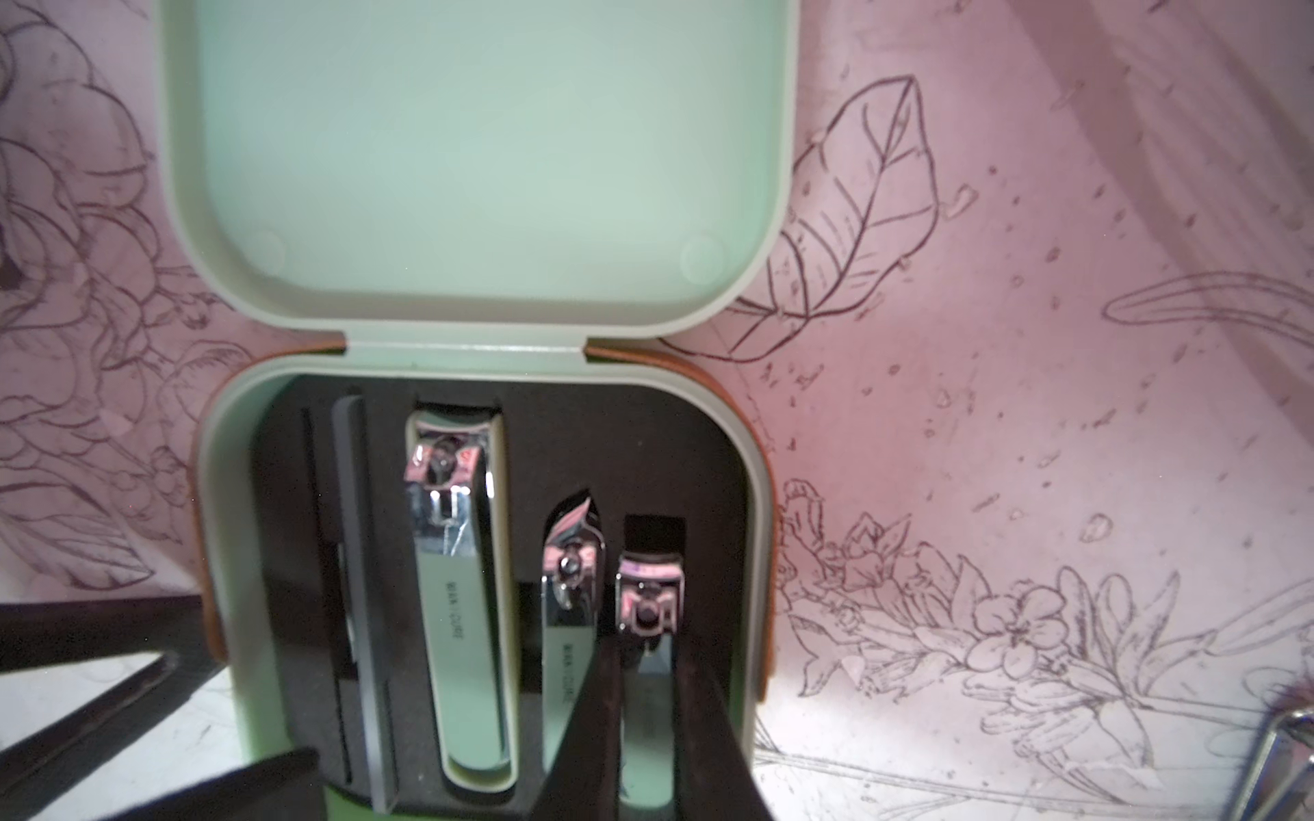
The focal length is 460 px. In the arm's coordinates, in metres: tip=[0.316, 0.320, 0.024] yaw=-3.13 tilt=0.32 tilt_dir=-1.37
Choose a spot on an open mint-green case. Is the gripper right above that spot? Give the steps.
Open mint-green case: pixel (477, 162)
Spot straight below the gripper: (649, 664)
Offset right in the image ≈ -0.032 m
Offset up in the image ≈ 0.092 m
Image right, in the arm's axes = (cos(yaw), sin(yaw)) = (cos(-3.13), sin(-3.13)) = (-1.000, -0.012)
Image up, in the arm's axes = (-sin(yaw), cos(yaw)) = (0.012, -1.000)
Move = offset right × image right + offset up × image up = -0.032 × (-1.000, -0.012) + 0.092 × (0.012, -1.000) = (0.033, -0.092) m
Target = tip + move = (0.316, 0.320) + (0.033, -0.092) = (0.349, 0.228) m
Length of the move = √(0.033² + (-0.092)²) = 0.098 m
Lined up (within 0.02 m)? 0.098 ≥ 0.02, so no
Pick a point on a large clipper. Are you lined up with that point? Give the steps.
Large clipper: pixel (460, 603)
Spot straight below the gripper: (649, 664)
Offset right in the image ≈ -0.037 m
Offset up in the image ≈ 0.013 m
Image right, in the arm's axes = (cos(yaw), sin(yaw)) = (cos(-3.13), sin(-3.13)) = (-1.000, -0.012)
Image up, in the arm's axes = (-sin(yaw), cos(yaw)) = (0.012, -1.000)
Move = offset right × image right + offset up × image up = -0.037 × (-1.000, -0.012) + 0.013 × (0.012, -1.000) = (0.037, -0.013) m
Target = tip + move = (0.316, 0.320) + (0.037, -0.013) = (0.353, 0.307) m
Length of the move = √(0.037² + (-0.013)²) = 0.039 m
Lined up (within 0.02 m)? 0.039 ≥ 0.02, so no
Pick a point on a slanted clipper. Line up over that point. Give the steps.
Slanted clipper: pixel (569, 603)
Spot straight below the gripper: (649, 664)
Offset right in the image ≈ -0.016 m
Offset up in the image ≈ 0.014 m
Image right, in the arm's axes = (cos(yaw), sin(yaw)) = (cos(-3.13), sin(-3.13)) = (-1.000, -0.012)
Image up, in the arm's axes = (-sin(yaw), cos(yaw)) = (0.012, -1.000)
Move = offset right × image right + offset up × image up = -0.016 × (-1.000, -0.012) + 0.014 × (0.012, -1.000) = (0.016, -0.014) m
Target = tip + move = (0.316, 0.320) + (0.016, -0.014) = (0.332, 0.306) m
Length of the move = √(0.016² + (-0.014)²) = 0.021 m
Lined up before moving (within 0.02 m)? 0.021 ≥ 0.02, so no
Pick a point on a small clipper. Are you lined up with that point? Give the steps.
Small clipper: pixel (648, 596)
Spot straight below the gripper: (649, 664)
Offset right in the image ≈ 0.000 m
Offset up in the image ≈ 0.016 m
Image right, in the arm's axes = (cos(yaw), sin(yaw)) = (cos(-3.13), sin(-3.13)) = (-1.000, -0.012)
Image up, in the arm's axes = (-sin(yaw), cos(yaw)) = (0.012, -1.000)
Move = offset right × image right + offset up × image up = 0.000 × (-1.000, -0.012) + 0.016 × (0.012, -1.000) = (0.000, -0.016) m
Target = tip + move = (0.316, 0.320) + (0.000, -0.016) = (0.316, 0.304) m
Length of the move = √(0.000² + (-0.016)²) = 0.016 m
Lined up (within 0.02 m)? 0.016 < 0.02, so yes
